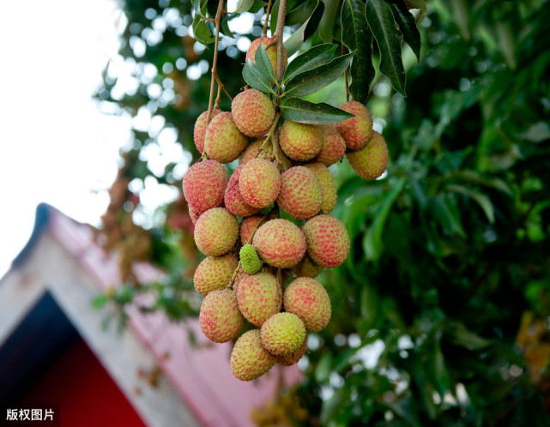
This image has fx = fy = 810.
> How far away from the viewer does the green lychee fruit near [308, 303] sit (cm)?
49.9cm
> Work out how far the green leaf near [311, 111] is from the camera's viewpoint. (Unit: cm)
51.7cm
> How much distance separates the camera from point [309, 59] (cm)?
53.3cm
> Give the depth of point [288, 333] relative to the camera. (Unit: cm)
48.5cm
